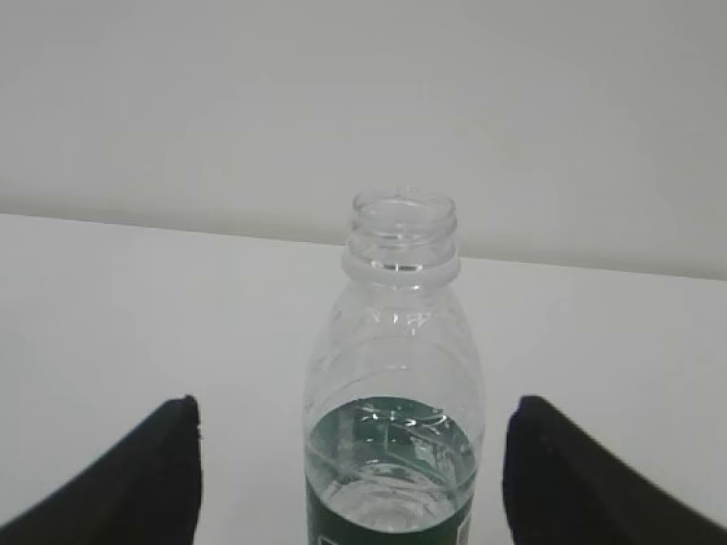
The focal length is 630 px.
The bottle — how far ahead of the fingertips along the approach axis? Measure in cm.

5.1 centimeters along the approach axis.

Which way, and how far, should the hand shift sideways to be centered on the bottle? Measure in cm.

Looks like 1.4 centimeters to the right.

